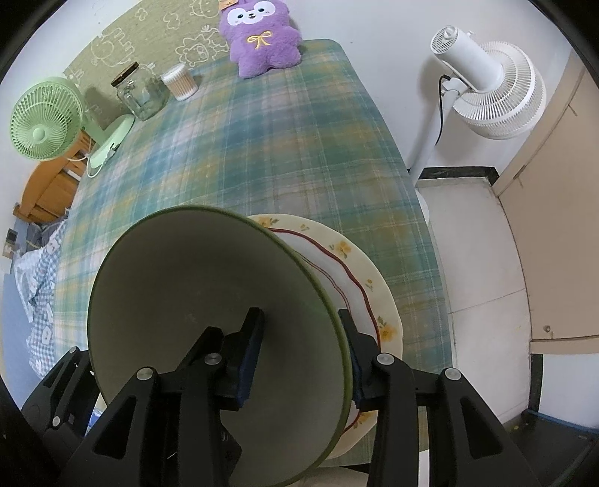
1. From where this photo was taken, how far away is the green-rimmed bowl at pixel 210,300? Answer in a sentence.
The green-rimmed bowl at pixel 210,300 appears at a camera distance of 124 millimeters.
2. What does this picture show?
It shows a wide-angle view from above of a table with a plaid cloth, where black gripper jaws are at a large bowl above a flower-patterned plate, with a jar, a soft toy and fans around.
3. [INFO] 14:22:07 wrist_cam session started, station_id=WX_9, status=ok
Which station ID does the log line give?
WX_9
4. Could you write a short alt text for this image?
A gripper holds a bowl over a plate on a plaid-covered table, with a plush toy and two fans nearby.
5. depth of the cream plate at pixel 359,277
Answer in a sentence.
From where the picture was taken, the cream plate at pixel 359,277 is about 150 millimeters away.
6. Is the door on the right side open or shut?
It looks shut.
